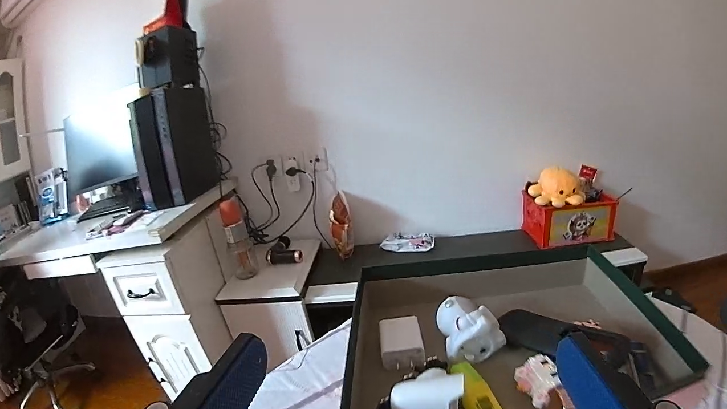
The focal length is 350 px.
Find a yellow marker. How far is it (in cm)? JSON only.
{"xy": [486, 401], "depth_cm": 24.6}
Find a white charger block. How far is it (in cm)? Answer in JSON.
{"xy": [400, 341], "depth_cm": 31.5}
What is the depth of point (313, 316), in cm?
105.2
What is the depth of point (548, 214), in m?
1.126
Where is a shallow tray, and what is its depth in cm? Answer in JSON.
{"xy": [668, 327], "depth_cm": 23.8}
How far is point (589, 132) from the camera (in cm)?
124.4
